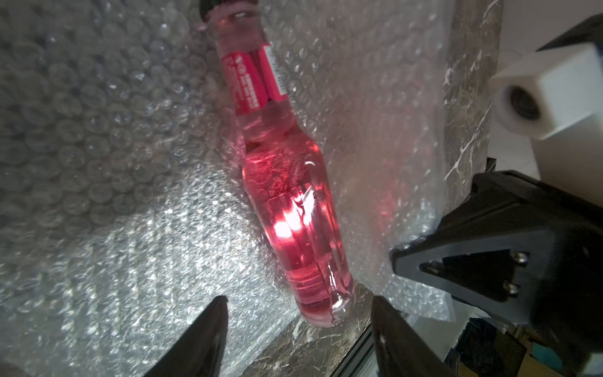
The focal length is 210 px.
Should the TCP slide left or right to align with the bubble wrap at (133, 234)? Format: JSON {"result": "left"}
Is the bubble wrap at (133, 234) beyond where the jaws end up after a 0.08 m advance along their pointing direction? Format: JSON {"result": false}
The bubble wrap at (133, 234): how far above or below the gripper axis, as the wrist camera sees it? Report lengths in metres. Roughly is fine. Format: JSON Positive means up. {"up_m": 0.01}
